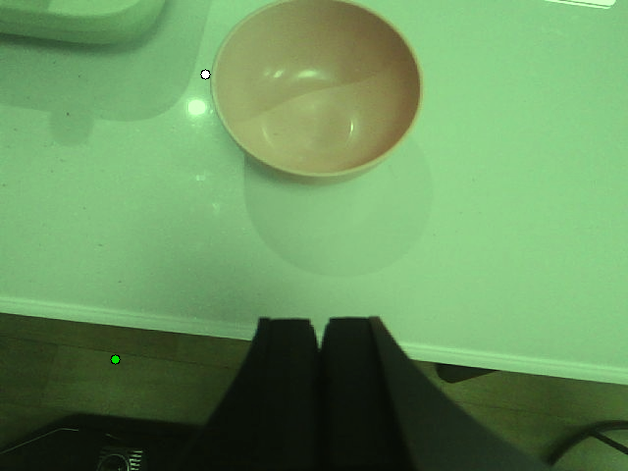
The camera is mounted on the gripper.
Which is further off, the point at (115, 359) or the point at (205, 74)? The more distant is the point at (115, 359).
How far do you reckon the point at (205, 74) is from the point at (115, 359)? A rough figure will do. About 33 inches apart.
